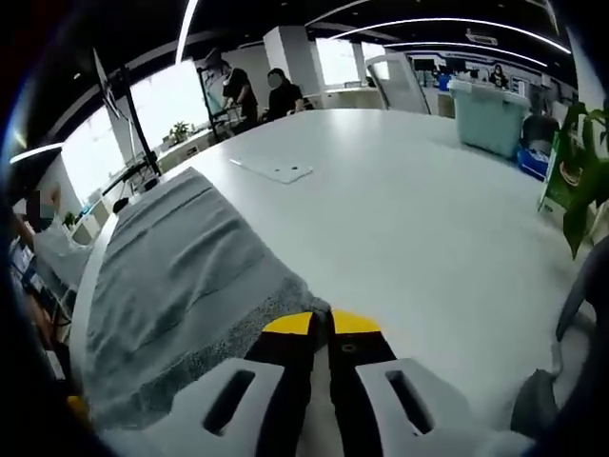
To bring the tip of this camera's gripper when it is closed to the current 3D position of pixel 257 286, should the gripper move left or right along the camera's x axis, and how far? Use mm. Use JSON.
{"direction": "left", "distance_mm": 60}

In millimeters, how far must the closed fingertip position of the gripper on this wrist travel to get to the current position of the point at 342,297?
12

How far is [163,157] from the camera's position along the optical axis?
1652mm

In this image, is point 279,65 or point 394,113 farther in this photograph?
point 279,65

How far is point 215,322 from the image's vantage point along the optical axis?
13.3 centimetres

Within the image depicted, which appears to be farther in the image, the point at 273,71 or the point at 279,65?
the point at 279,65

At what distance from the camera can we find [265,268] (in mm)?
171

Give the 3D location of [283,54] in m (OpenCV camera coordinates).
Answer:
(-0.680, -3.426, 3.045)

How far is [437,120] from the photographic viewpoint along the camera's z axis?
485mm

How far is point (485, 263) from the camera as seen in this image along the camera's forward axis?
0.399 ft

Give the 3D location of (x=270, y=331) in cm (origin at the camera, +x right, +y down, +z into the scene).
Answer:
(-2.2, 5.3, 8.5)

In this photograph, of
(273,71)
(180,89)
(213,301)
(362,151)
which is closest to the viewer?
(213,301)

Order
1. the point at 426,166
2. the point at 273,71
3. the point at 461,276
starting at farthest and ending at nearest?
the point at 273,71
the point at 426,166
the point at 461,276

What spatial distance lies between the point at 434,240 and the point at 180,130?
11.435ft

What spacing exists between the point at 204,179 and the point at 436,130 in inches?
22.73

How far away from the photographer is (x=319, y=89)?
150.13 inches

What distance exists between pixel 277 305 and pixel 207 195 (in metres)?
0.283

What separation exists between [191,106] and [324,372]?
190.95 inches

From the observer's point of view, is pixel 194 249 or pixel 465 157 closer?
pixel 194 249

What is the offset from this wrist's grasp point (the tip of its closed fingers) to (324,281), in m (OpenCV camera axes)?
(-0.005, -0.009, 0.024)

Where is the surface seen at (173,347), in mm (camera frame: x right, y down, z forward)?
(-122, 108, 114)

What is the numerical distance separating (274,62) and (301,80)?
0.803 meters

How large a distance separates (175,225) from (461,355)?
1.264 feet

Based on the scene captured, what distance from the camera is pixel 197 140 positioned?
1.862 meters

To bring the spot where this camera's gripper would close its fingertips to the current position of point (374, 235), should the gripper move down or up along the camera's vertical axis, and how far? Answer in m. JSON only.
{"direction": "up", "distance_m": 0.042}

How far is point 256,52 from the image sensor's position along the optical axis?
3345 millimetres

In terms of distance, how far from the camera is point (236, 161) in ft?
1.542
